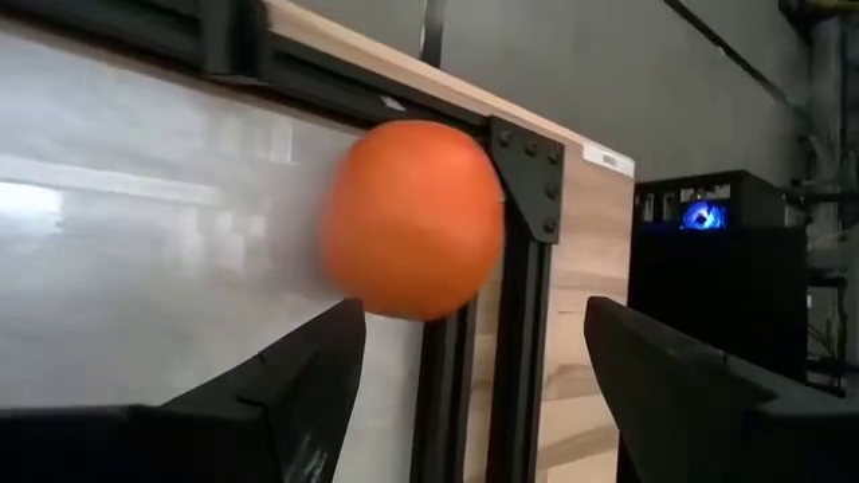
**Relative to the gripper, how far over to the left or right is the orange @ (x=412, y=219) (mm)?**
19 to the left

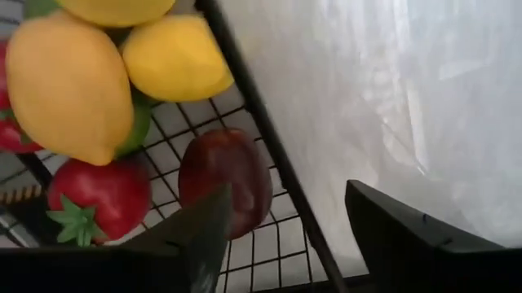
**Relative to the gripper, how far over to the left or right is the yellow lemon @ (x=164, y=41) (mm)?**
68 to the left

